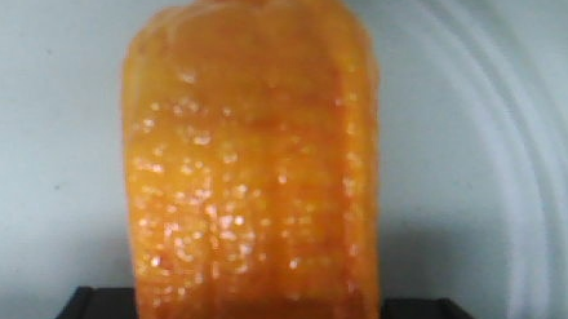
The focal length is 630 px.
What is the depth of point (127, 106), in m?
0.10
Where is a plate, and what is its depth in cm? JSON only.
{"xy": [528, 52], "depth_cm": 12.7}
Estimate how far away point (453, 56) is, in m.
0.13
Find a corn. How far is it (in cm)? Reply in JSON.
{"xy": [249, 82], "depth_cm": 9.0}
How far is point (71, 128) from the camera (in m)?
0.13
